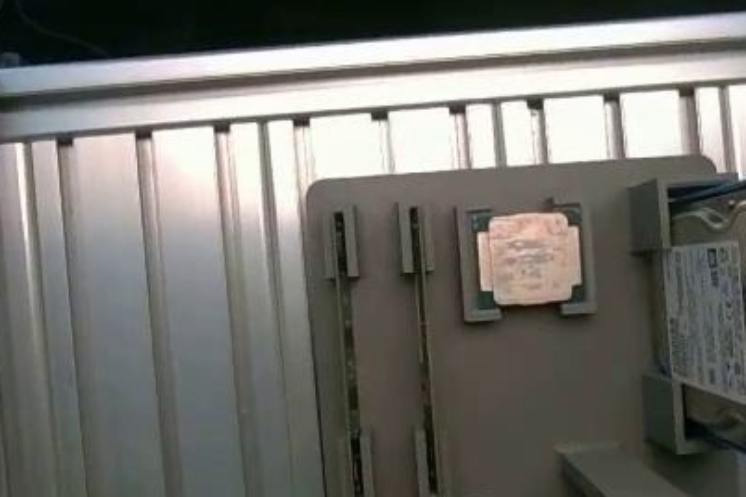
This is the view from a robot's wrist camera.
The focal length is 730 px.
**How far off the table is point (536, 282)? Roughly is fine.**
0.02 m

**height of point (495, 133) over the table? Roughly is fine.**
0.00 m

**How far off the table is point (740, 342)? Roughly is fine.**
0.10 m

